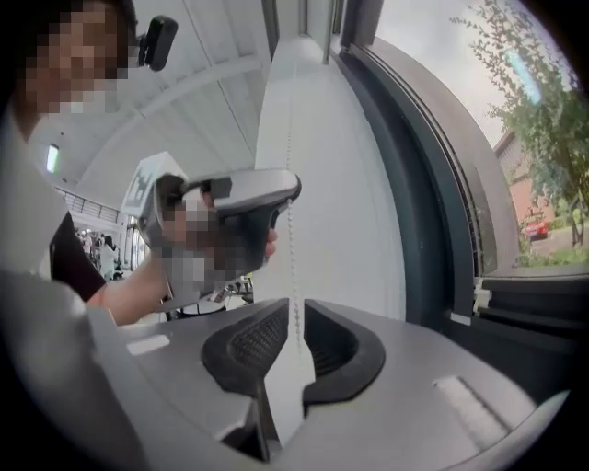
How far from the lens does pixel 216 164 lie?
2.29 metres

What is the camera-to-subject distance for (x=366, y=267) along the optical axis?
0.590 ft

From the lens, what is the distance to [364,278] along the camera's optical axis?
0.582 ft

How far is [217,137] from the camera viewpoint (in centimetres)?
167.4

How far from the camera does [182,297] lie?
0.10m

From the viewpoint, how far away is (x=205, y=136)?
1.60 m

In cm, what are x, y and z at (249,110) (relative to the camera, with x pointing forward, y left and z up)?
(133.7, 56.6, 151.5)

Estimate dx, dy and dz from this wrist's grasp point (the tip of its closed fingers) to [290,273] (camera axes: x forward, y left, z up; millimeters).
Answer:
(79, 0, -2)

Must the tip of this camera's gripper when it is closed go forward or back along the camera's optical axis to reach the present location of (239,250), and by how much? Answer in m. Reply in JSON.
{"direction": "forward", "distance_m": 0.022}

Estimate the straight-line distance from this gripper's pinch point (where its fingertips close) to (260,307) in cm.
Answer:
2.8

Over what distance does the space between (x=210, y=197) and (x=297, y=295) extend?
0.16 metres

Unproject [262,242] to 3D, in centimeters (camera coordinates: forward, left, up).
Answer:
(13.8, 3.3, -0.9)

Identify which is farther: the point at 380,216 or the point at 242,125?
the point at 242,125

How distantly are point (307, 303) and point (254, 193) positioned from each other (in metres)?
0.09

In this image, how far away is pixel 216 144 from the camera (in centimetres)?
181.4

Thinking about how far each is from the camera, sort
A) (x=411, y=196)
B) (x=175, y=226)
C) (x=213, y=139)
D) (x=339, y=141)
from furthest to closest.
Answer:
1. (x=213, y=139)
2. (x=339, y=141)
3. (x=411, y=196)
4. (x=175, y=226)

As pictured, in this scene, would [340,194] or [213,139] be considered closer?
[340,194]

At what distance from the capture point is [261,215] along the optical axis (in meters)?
0.13

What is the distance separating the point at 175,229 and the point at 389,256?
25.8 centimetres

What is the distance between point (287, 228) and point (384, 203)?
0.510ft

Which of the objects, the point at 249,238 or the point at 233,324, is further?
the point at 249,238

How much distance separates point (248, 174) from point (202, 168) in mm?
3132

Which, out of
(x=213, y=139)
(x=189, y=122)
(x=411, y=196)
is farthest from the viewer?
(x=213, y=139)

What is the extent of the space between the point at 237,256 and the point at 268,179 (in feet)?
0.25

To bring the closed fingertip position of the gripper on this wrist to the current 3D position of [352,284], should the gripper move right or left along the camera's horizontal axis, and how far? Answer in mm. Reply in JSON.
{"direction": "right", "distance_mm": 86}

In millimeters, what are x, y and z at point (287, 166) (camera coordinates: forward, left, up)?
(213, 13, 110)

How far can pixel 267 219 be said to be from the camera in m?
0.13
